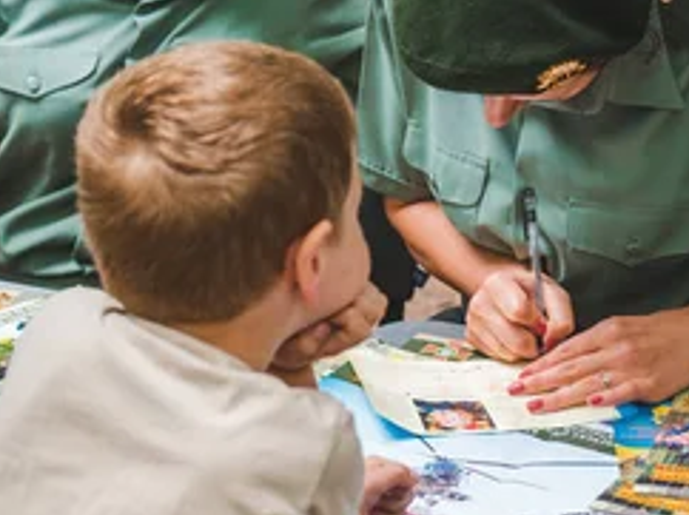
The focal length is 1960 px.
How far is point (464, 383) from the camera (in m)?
2.406
